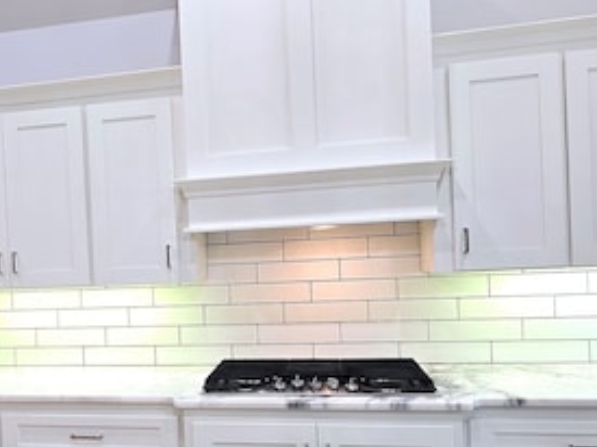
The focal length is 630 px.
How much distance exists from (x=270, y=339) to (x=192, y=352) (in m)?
0.38

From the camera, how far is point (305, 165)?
255cm

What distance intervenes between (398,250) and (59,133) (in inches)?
63.1

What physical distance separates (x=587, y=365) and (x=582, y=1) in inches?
61.2

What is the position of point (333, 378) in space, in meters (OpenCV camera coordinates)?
(0.13, 0.61, 2.51)

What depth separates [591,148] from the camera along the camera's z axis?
2.64m

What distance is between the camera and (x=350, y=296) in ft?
9.74

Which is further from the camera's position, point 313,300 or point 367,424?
point 313,300

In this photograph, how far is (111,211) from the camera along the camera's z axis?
270 cm

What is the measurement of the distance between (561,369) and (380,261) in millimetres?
848

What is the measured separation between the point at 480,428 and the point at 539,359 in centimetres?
75

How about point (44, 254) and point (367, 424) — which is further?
point (44, 254)

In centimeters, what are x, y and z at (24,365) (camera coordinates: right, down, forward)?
(-139, 72, 300)

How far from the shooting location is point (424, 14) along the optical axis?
8.41 feet

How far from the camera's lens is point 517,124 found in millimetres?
2656

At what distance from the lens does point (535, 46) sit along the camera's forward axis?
266 cm

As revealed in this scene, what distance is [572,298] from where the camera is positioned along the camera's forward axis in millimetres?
2938

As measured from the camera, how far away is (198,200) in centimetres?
258

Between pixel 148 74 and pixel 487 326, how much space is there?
184 centimetres

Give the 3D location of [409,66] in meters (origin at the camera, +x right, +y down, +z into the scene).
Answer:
(0.39, -0.58, 2.56)
